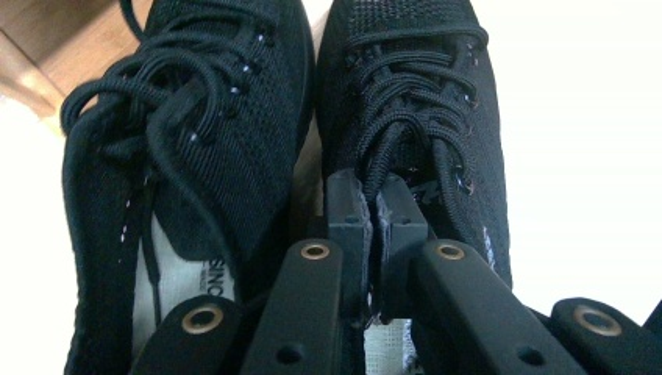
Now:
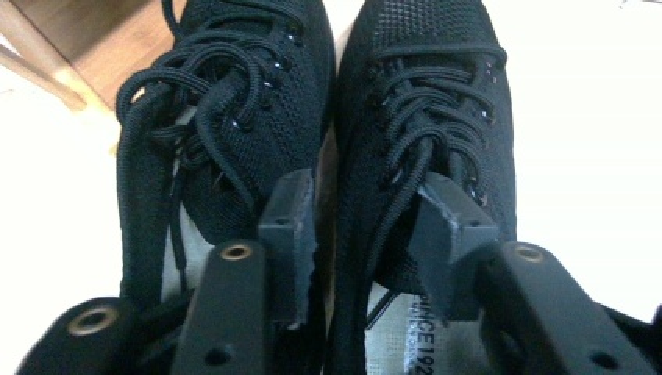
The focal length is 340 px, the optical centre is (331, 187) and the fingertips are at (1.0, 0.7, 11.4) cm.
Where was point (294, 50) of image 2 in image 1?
[264, 51]
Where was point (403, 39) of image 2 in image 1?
[380, 24]
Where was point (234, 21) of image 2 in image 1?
[200, 21]
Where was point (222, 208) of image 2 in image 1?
[189, 222]
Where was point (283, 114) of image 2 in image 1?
[251, 122]
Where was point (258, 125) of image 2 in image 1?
[222, 136]
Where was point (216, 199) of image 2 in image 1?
[182, 212]
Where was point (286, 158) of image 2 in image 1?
[255, 169]
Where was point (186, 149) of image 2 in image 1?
[149, 161]
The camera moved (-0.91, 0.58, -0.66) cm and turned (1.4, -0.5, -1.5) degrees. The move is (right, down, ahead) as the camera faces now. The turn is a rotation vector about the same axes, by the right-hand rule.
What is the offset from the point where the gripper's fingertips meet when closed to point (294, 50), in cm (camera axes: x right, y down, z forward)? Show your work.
In image 1: (264, 51)
Lens distortion: small
With the camera's turn undone = (264, 51) rotated by (-1.4, 0.5, 1.5) degrees = (271, 59)
Disparity in x = 271 - 294 = -23 px
Pixels from centre = 271 - 331 = -60 px
Depth = (focal length * move right - pixels from centre * move ahead) / disparity = (340 * (-0.91) - (-60) * (-0.66)) / (-23) = (-309.4 - 39.6) / (-23) = -349 / (-23) = 15.2 cm
Right of the camera = (x - centre x) * depth / focal length = (294 - 331) * 15.2 / 340 = -1.7 cm
Down from the camera = (y - centre y) * depth / focal length = (50 - 187) * 15.2 / 340 = -6.1 cm
From the fingertips = (right, down, depth) - fingertips = (-1.7, -6.1, 15.2) - (1.0, 0.7, 11.4) = (-2.7, -6.8, 3.8) cm
Is that point where the fingertips would close? no
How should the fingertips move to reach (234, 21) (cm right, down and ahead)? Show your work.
In image 1: (200, 21)
Lens distortion: small
With the camera's turn undone = (200, 21) rotated by (-1.4, 0.5, 1.5) degrees = (209, 28)
Disparity in x = 209 - 234 = -25 px
Pixels from centre = 209 - 331 = -122 px
Depth = (focal length * move right - pixels from centre * move ahead) / disparity = (340 * (-0.91) - (-122) * (-0.66)) / (-25) = (-309.4 - 80.52) / (-25) = -389.92 / (-25) = 15.6 cm
Right of the camera = (x - centre x) * depth / focal length = (234 - 331) * 15.6 / 340 = -4.5 cm
Down from the camera = (y - centre y) * depth / focal length = (21 - 187) * 15.6 / 340 = -7.6 cm
From the fingertips = (right, down, depth) - fingertips = (-4.5, -7.6, 15.6) - (1.0, 0.7, 11.4) = (-5.5, -8.3, 4.2) cm
Is that point where the fingertips would close? no
